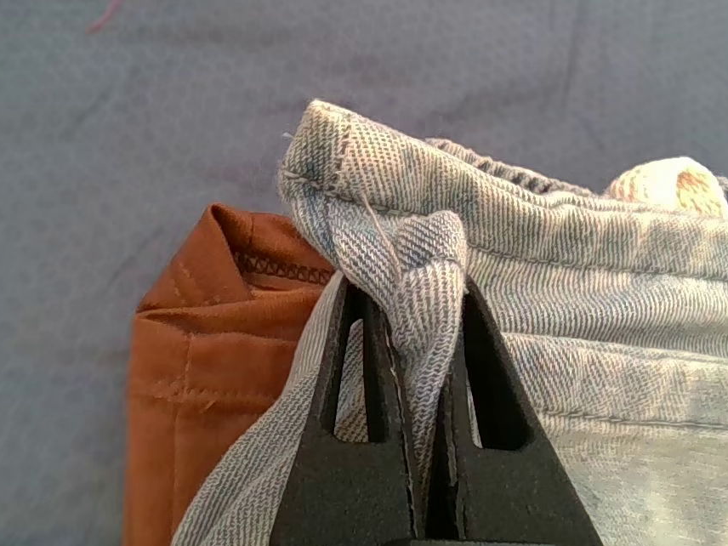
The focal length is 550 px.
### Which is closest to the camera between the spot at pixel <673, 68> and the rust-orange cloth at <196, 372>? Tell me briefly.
Should be the rust-orange cloth at <196, 372>.

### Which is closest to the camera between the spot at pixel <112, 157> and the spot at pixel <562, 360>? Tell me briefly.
Should be the spot at pixel <562, 360>.

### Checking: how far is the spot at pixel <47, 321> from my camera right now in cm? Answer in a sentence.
The depth is 17.0 cm.

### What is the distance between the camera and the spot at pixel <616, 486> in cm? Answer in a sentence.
I'd say 15.4 cm.

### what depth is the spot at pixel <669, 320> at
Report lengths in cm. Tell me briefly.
16.7 cm, roughly.

